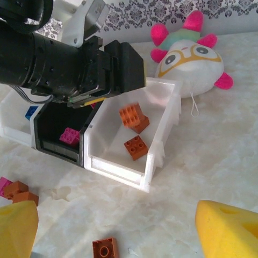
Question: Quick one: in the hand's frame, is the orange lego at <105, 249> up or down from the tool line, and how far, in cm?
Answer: 20.8 down

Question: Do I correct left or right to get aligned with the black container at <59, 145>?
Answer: left

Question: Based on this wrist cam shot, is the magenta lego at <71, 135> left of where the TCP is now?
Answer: Yes

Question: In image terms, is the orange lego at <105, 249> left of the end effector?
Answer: Yes

